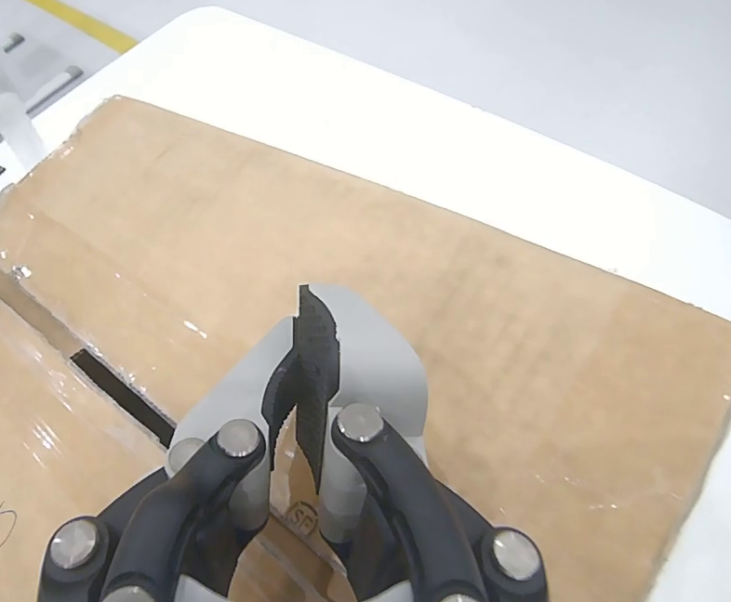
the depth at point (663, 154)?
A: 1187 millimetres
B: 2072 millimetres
A: 1187 millimetres
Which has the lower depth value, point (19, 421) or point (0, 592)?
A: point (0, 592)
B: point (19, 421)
A: point (0, 592)
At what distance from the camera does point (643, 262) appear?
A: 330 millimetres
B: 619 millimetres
A: 330 millimetres
